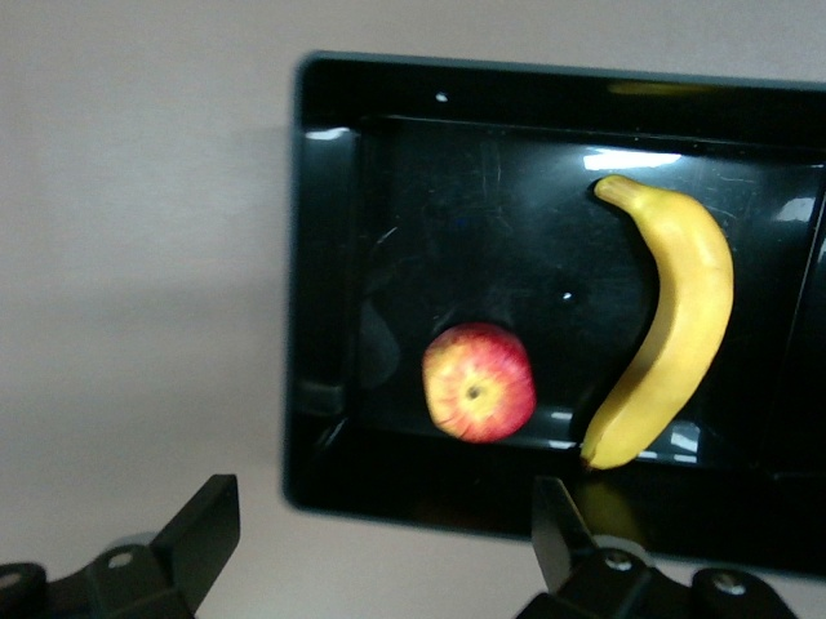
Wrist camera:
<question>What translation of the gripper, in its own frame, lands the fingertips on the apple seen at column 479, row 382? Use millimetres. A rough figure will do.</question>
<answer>Right: 46 mm; up: 12 mm; forward: 130 mm.</answer>
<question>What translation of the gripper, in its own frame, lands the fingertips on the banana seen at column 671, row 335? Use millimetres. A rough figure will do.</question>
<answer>Right: 164 mm; up: 37 mm; forward: 141 mm.</answer>
